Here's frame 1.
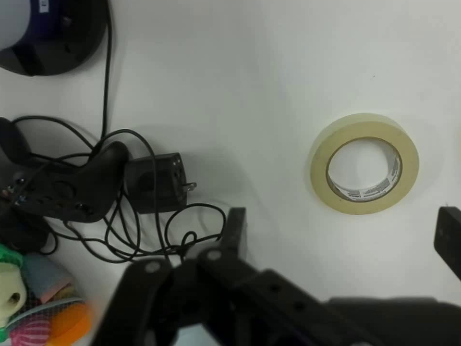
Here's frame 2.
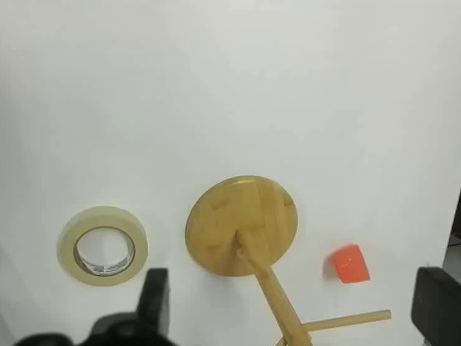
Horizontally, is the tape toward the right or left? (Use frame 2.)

left

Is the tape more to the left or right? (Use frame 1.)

right

